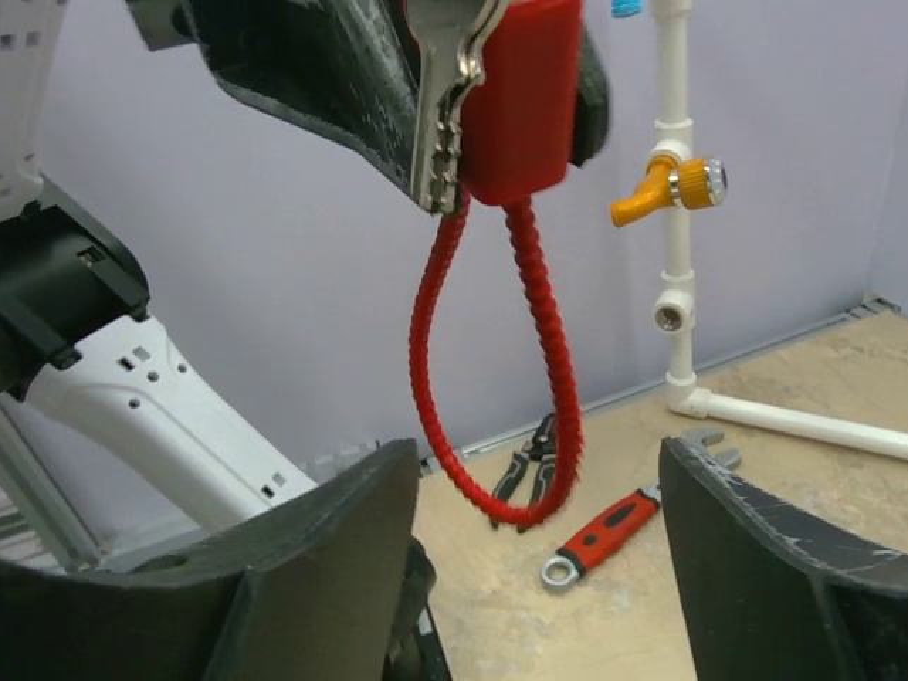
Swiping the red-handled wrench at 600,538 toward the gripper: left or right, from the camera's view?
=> left
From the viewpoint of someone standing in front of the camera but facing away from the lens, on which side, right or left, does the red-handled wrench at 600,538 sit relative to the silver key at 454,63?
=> right
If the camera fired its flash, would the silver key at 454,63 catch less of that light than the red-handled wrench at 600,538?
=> no
